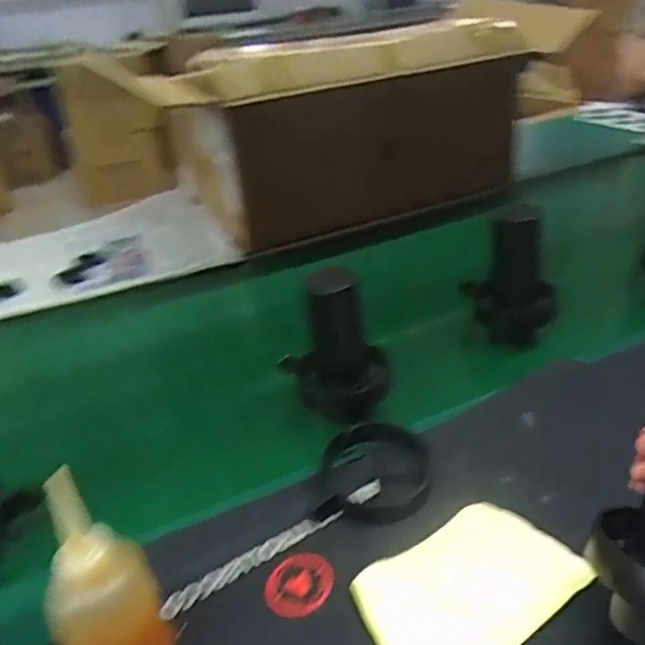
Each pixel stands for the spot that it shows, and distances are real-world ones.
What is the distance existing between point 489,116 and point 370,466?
1.937 ft

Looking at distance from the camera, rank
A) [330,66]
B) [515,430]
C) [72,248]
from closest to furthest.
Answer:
[515,430]
[330,66]
[72,248]

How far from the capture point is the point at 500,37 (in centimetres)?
100.7

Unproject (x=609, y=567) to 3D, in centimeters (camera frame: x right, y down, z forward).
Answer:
(16.7, 14.2, 34.4)

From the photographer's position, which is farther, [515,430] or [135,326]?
[135,326]

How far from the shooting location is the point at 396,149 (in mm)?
1042

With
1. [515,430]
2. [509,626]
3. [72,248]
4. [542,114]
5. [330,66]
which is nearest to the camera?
[509,626]

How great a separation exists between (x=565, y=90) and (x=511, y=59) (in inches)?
58.96

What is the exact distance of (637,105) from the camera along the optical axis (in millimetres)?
1557

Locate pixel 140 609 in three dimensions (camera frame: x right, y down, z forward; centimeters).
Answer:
(-11.9, 18.7, 38.7)

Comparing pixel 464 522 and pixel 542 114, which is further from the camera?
pixel 542 114

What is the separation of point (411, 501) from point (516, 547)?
0.091 m

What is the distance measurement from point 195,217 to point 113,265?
19.5 cm

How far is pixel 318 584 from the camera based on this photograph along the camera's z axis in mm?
456

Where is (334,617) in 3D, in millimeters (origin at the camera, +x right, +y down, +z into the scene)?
(8, 214, 428)

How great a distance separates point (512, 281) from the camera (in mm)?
1124

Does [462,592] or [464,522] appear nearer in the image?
[462,592]

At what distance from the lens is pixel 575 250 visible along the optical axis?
110.3cm

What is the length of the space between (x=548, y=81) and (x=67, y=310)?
1.953m

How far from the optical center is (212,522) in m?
0.517

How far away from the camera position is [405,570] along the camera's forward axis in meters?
0.447

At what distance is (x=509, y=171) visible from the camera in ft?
3.559

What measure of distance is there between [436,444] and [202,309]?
1.644 feet
